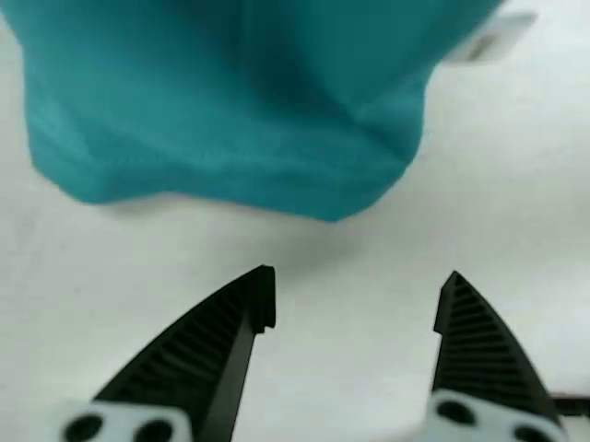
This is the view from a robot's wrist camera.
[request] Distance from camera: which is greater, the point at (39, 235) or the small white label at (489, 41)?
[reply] the point at (39, 235)
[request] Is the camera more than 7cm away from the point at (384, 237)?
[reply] yes
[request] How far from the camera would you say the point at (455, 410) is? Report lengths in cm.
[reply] 7.5cm
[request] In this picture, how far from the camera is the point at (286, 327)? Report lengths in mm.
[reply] 171mm
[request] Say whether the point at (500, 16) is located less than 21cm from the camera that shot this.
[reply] yes
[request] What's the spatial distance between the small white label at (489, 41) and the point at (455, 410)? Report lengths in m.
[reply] 0.101m
